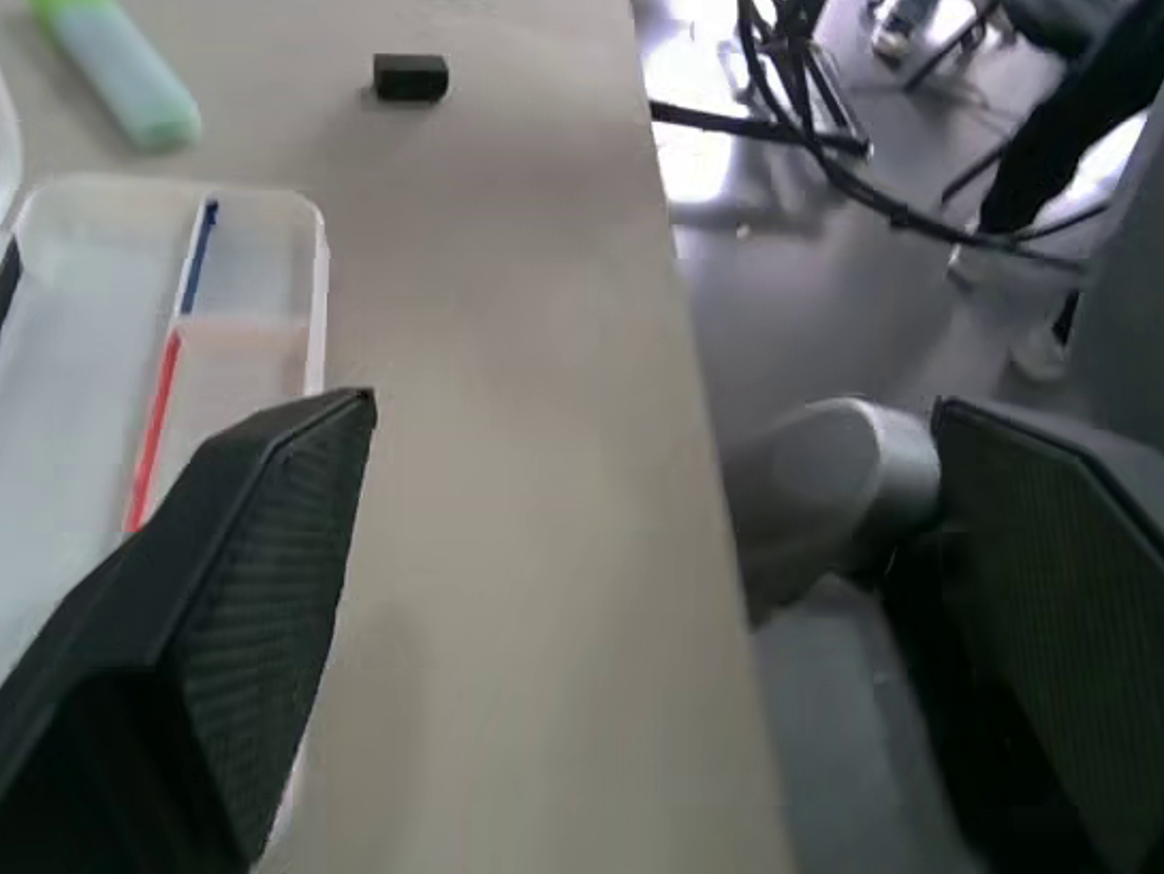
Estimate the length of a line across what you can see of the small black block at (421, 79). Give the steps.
Actual span ≈ 3.1 cm
Edges: (372, 79), (449, 79)
Span in the image = 449 - 372 = 77 px
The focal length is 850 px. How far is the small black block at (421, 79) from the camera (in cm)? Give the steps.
Distance = focal length × actual span / span in the image = 850 × 3.1 / 77 = 34.2 cm
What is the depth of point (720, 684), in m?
0.20
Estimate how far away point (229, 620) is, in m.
0.06
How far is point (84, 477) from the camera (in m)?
0.19
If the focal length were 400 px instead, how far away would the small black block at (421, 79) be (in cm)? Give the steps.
Distance = focal length × actual span / span in the image = 400 × 3.1 / 77 = 16.1 cm
